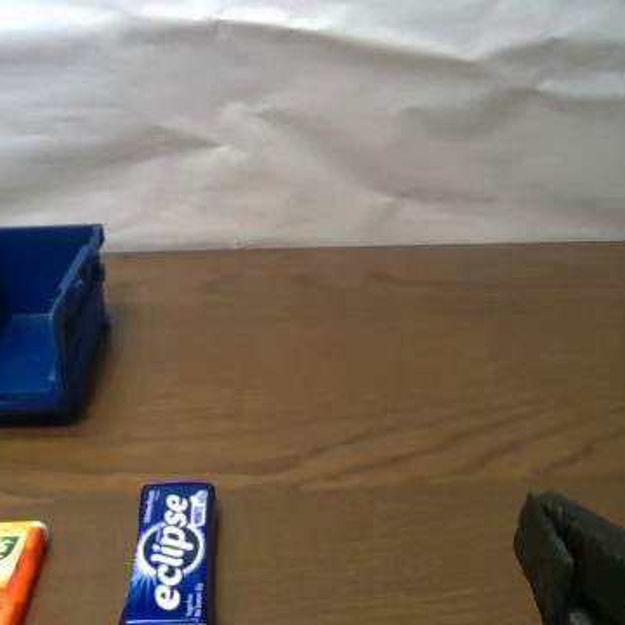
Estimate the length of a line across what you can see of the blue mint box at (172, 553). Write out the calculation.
Real size ≈ 3.5 cm
Edges: (137, 551), (213, 556)
Size in the image = √((213 - 137)² + (556 - 551)²) = 76 px
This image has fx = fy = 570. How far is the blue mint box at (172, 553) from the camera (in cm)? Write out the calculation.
Depth = focal length · real size / size in the image = 570 · 3.5 / 76 = 26.2 cm
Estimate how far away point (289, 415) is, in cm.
38.3
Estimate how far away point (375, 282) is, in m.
0.557
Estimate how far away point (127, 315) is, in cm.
49.9
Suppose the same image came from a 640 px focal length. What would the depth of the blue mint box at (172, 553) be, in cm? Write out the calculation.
Depth = focal length · real size / size in the image = 640 · 3.5 / 76 = 29.5 cm
